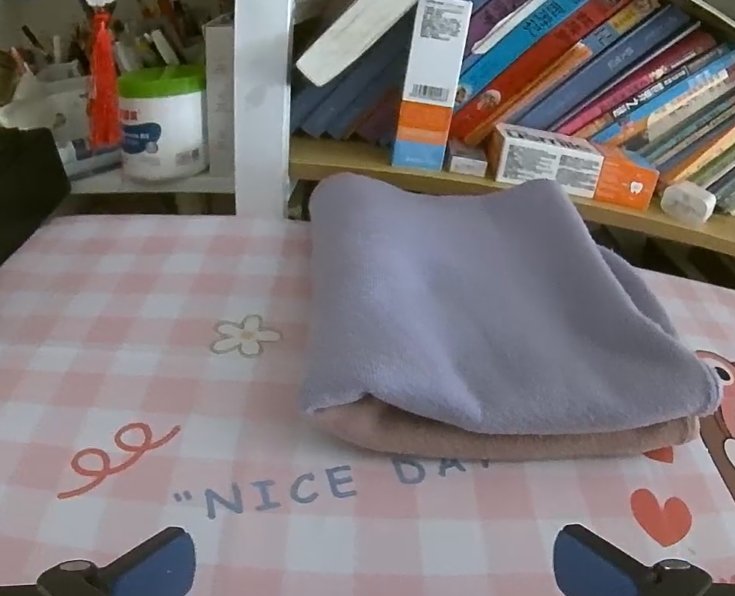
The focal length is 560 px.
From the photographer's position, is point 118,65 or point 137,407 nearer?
point 137,407

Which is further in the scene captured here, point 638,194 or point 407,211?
point 638,194

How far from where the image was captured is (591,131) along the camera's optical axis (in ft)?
1.55

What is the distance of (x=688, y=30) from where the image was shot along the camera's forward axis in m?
0.41

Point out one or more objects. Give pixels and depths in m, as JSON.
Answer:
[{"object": "red tassel", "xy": [104, 75], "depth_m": 0.393}, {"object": "folded pink cloth", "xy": [524, 444], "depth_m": 0.243}, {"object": "folded lilac cloth", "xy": [470, 308], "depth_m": 0.263}, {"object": "pink checked table mat", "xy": [151, 344], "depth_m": 0.295}]

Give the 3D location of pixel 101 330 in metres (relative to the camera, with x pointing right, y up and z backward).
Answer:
(-0.155, -0.014, -0.302)

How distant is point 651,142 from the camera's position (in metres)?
0.48

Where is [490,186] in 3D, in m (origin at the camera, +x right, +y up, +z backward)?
(0.098, 0.092, -0.442)

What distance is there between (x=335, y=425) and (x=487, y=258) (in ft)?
0.44

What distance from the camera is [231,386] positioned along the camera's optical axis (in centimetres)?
27.2

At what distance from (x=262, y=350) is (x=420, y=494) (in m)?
0.12

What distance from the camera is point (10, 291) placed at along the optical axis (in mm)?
332

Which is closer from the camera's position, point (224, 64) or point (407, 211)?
point (407, 211)

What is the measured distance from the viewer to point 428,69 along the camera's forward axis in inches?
15.89

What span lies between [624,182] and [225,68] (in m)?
0.35

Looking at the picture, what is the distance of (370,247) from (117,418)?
0.15 meters

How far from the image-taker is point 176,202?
49.4 centimetres

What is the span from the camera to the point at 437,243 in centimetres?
31.4
